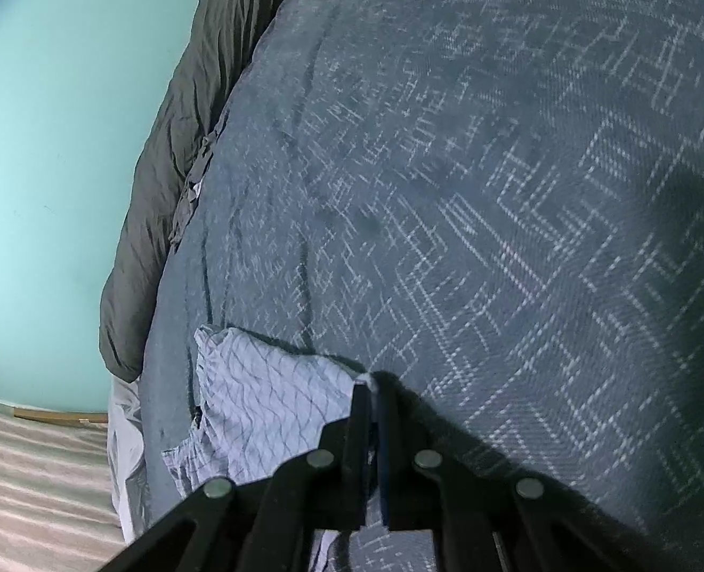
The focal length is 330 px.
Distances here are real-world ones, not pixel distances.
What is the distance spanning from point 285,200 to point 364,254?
4.41 inches

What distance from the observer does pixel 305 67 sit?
0.899 ft

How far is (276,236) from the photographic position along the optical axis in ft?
0.754

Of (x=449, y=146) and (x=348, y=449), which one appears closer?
(x=348, y=449)

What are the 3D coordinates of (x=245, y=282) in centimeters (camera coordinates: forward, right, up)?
(26.4, -8.9, 0.3)

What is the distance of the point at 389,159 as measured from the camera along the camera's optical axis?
143 mm

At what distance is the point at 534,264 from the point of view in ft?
0.254

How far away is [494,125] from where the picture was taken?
0.094m

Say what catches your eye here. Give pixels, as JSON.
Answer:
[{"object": "turquoise wall", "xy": [37, 158]}]

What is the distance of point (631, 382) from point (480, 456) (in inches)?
1.82

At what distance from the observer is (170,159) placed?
0.694 m

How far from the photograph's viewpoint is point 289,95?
287 mm

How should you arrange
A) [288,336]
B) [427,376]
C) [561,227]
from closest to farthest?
1. [561,227]
2. [427,376]
3. [288,336]

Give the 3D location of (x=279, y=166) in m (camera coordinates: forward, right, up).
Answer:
(0.255, -0.061, 0.100)

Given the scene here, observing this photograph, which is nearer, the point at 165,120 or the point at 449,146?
the point at 449,146

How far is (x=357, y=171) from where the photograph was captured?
16.3 cm

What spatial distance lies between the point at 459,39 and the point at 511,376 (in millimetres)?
143

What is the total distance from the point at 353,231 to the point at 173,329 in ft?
1.777
